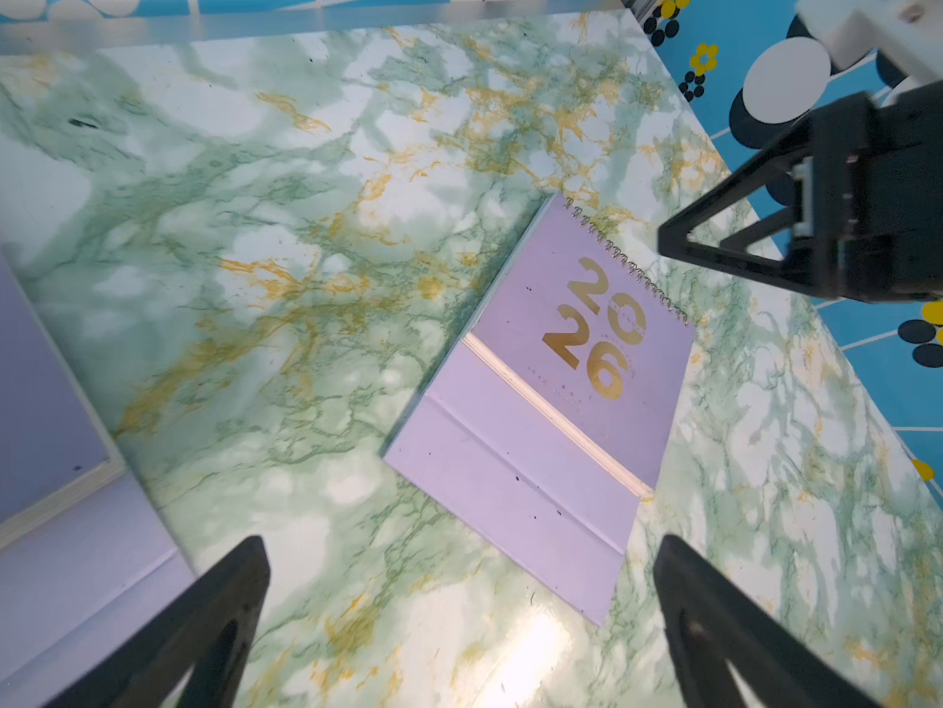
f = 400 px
| L/R offset to the lilac card-covered calendar at (x=535, y=429) (cm) | 5.0 to the right |
